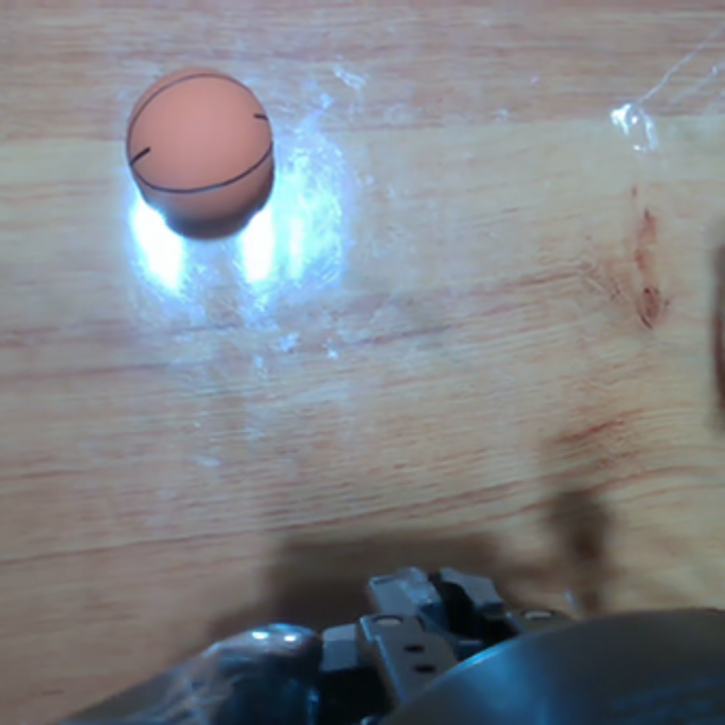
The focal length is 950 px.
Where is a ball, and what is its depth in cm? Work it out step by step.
Location: (201, 138)
Edges: (200, 68), (200, 224)
Size in pixels = 224 − 68 = 156 px
Physical size ≈ 6.0 cm
Depth = focal length × physical size / size in pixels = 950 × 6.0 / 156 = 36.5 cm
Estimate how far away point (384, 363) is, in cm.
42.5
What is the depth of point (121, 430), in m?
0.427
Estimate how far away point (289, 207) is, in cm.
42.3
